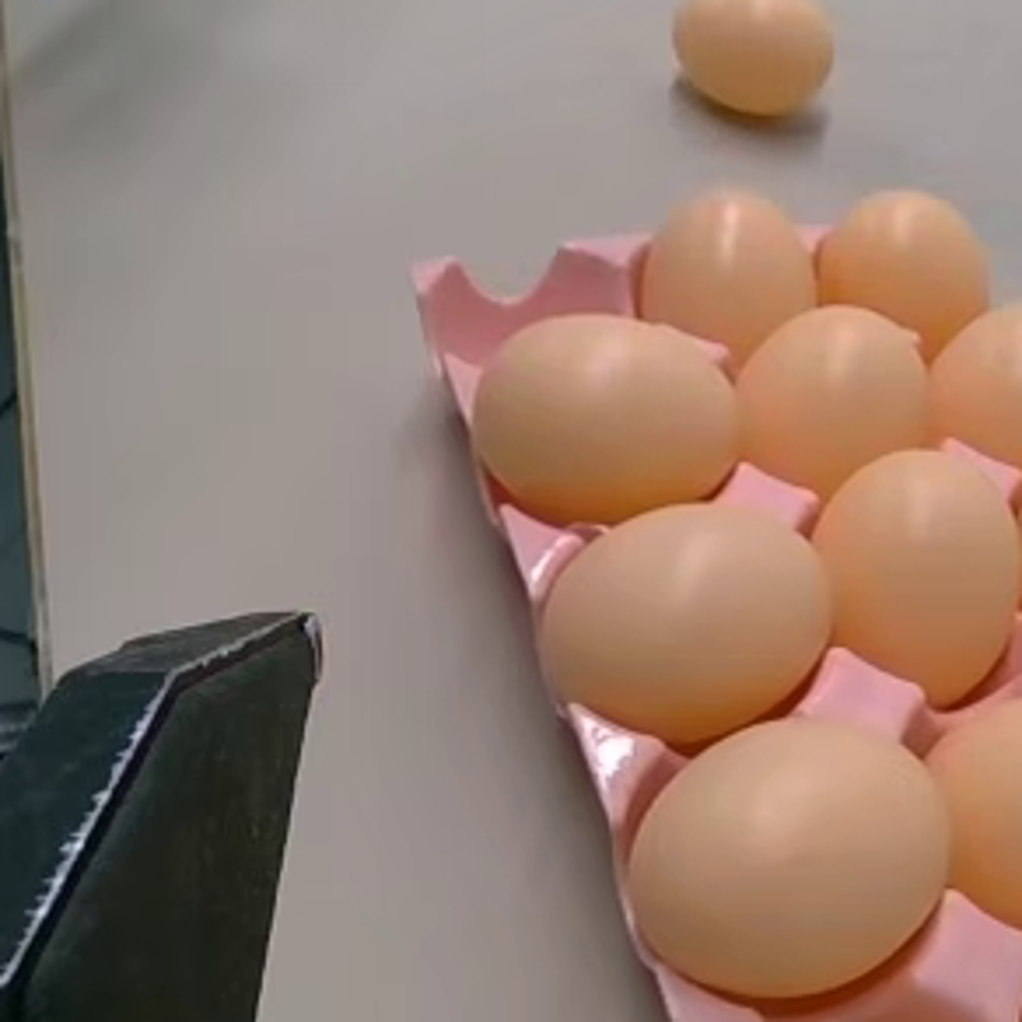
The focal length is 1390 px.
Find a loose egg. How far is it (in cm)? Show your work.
Pixel: (750, 43)
Edge pixels: (673, 47), (834, 47)
Span in the image = 834 − 673 = 161 px
Actual span ≈ 4.7 cm
Depth = focal length × actual span / span in the image = 1390 × 4.7 / 161 = 40.6 cm
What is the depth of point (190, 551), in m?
0.276
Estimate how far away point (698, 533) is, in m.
0.231
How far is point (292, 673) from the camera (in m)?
0.094
